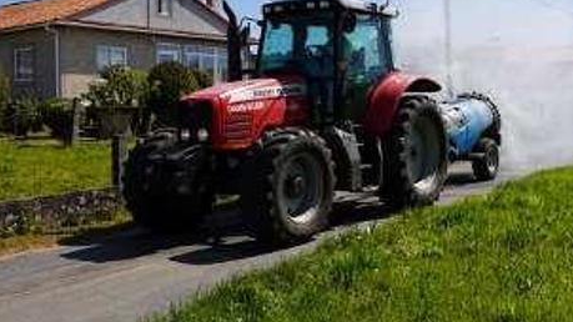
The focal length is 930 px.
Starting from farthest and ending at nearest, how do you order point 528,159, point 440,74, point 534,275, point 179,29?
point 179,29 > point 440,74 > point 528,159 > point 534,275

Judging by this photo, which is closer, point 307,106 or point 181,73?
point 307,106

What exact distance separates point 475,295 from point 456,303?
0.26 m

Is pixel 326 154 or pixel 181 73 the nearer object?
pixel 326 154

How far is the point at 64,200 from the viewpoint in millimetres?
11651

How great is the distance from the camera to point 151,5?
34.3 m

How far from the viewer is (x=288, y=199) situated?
10.0 metres

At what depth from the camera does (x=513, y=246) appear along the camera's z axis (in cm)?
759

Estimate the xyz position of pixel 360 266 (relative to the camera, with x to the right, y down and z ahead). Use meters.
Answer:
(0.55, 0.79, 6.97)

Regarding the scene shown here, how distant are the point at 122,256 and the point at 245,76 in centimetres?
316

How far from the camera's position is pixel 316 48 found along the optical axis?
37.1 ft

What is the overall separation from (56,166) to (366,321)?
12811 mm

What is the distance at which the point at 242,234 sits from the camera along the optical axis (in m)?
10.6

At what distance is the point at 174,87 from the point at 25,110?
4.19 m

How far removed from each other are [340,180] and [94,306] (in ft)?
13.2

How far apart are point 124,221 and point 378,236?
172 inches

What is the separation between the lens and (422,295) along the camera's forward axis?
608 centimetres

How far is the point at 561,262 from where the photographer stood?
22.1 feet

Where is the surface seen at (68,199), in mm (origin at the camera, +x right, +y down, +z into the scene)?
(-2641, 458, 11702)

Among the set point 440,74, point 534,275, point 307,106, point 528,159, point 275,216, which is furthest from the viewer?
point 440,74

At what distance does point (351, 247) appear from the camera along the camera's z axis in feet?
26.1

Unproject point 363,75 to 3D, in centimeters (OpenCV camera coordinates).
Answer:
(97, -107, 1165)

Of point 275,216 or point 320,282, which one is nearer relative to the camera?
point 320,282
